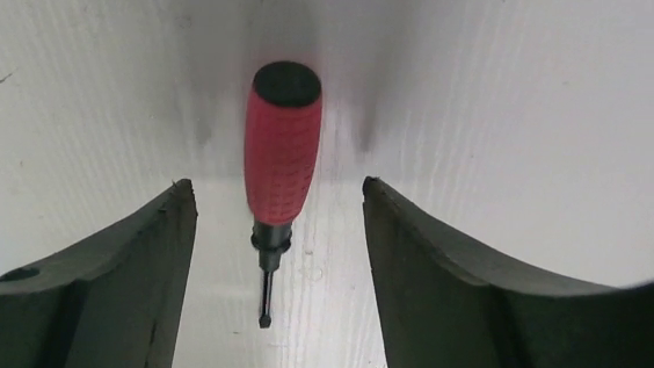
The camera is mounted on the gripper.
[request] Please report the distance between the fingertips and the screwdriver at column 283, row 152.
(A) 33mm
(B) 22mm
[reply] B
